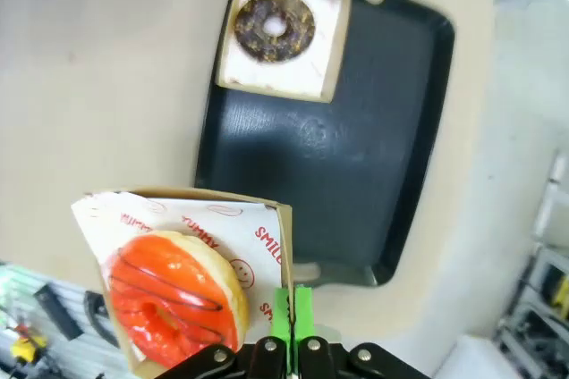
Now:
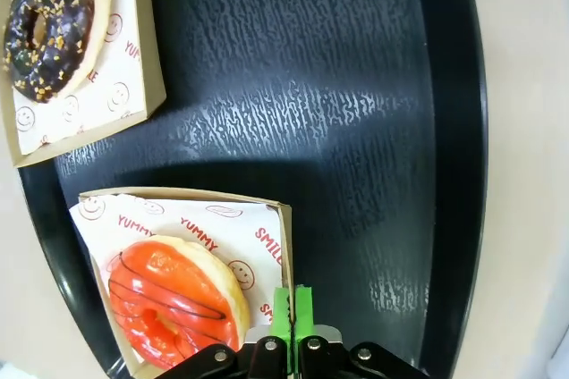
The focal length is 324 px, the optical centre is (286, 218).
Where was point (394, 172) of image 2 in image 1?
[393, 155]
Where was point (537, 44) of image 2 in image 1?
[459, 123]
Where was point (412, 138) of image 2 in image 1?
[403, 145]
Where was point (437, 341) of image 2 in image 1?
[394, 238]
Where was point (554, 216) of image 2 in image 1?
[451, 194]
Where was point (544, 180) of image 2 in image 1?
[449, 177]
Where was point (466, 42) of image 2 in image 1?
[433, 116]
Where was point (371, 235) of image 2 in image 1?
[377, 179]
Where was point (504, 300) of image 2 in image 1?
[424, 230]
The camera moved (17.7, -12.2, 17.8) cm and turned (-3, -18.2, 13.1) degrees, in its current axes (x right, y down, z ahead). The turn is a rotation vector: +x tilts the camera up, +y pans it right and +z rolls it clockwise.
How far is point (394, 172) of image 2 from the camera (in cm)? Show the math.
Match in image 1: (393, 155)
Lens distortion: too large to triangulate
Depth ≈ 15.9 cm
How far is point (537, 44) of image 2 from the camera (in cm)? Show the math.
Match in image 1: (459, 123)
Lens distortion: too large to triangulate
Depth ≈ 12.0 cm
